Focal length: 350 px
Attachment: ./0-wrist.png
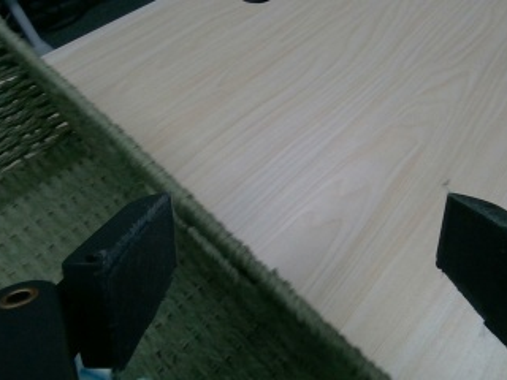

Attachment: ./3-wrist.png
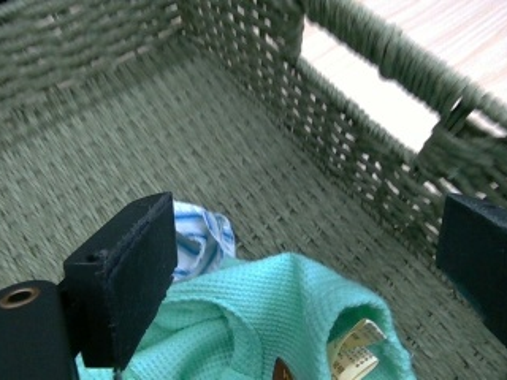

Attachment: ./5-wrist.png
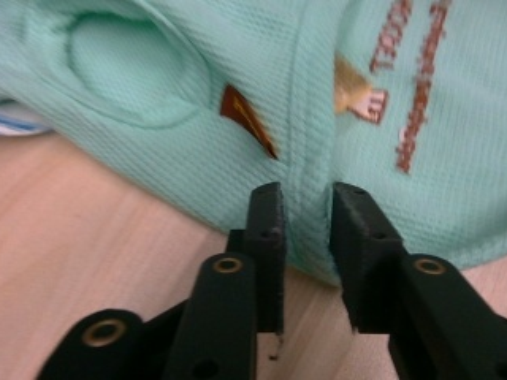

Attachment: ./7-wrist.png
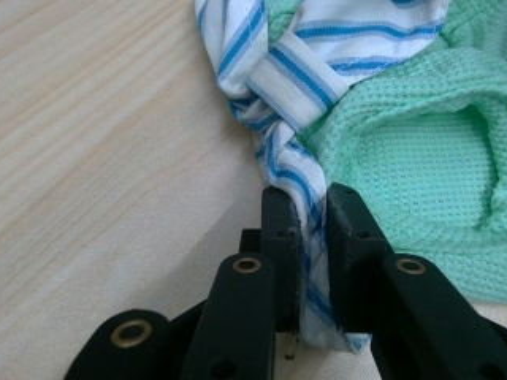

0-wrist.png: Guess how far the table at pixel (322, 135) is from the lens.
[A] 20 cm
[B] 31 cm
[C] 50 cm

[B] 31 cm

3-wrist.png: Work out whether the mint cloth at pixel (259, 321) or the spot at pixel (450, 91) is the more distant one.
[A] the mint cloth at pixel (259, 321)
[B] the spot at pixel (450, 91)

[A] the mint cloth at pixel (259, 321)

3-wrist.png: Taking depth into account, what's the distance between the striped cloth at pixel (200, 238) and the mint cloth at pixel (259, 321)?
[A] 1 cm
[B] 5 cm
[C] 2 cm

[B] 5 cm

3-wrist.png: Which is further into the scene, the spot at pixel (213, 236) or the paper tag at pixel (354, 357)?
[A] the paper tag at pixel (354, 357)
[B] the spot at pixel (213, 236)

[B] the spot at pixel (213, 236)

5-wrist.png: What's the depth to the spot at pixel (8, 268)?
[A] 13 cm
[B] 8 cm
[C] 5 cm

[A] 13 cm

